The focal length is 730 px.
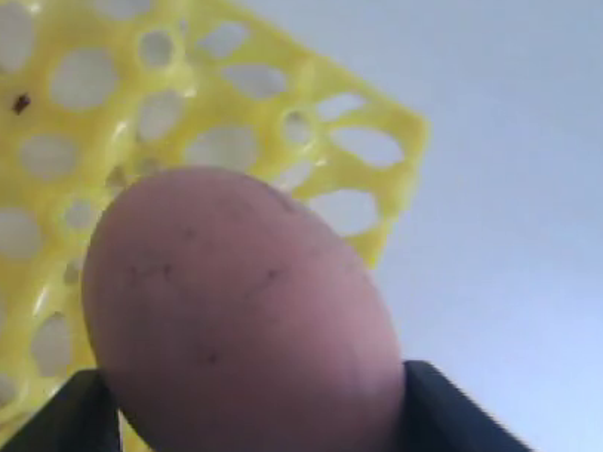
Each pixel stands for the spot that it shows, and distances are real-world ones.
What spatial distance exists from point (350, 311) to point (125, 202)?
0.040 m

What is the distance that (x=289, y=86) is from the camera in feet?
0.752

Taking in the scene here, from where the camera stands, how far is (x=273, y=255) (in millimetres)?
104

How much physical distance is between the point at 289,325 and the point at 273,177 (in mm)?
128

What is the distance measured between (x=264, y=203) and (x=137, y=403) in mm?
35

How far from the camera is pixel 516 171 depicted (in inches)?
12.48

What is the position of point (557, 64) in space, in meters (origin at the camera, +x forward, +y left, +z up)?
(0.321, -0.108, 0.069)

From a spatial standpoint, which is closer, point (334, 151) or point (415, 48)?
point (334, 151)

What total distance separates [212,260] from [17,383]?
0.359ft

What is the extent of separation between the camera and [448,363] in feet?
1.018

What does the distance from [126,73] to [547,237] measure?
0.680 feet

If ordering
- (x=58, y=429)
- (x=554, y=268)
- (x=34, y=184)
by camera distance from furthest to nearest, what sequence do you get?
(x=554, y=268), (x=34, y=184), (x=58, y=429)

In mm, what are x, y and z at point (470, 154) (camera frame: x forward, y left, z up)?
(306, -69, 29)

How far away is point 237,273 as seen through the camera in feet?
0.331

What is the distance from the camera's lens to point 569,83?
32.5 cm

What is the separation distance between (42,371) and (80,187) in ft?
0.165

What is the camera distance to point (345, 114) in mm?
249

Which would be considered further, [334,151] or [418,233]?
[418,233]

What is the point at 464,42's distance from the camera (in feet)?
0.983

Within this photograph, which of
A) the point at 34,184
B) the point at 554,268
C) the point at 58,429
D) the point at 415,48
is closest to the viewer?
the point at 58,429

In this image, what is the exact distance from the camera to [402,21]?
0.286 metres

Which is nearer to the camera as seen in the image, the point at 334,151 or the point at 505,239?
the point at 334,151

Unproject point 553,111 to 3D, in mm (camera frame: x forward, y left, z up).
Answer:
(323, -107, 49)
